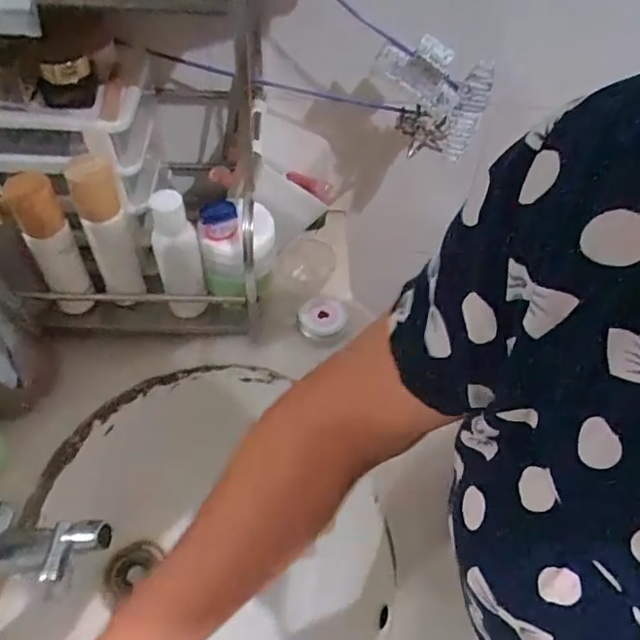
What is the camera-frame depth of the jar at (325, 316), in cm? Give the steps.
Edge pixels: (297, 319), (347, 319)
Physical size across the view ≈ 5.8 cm
Size in pixels = 347 - 297 = 50 px
Focal length ≈ 570 px
Depth = focal length · physical size / size in pixels = 570 · 5.8 / 50 = 66.1 cm
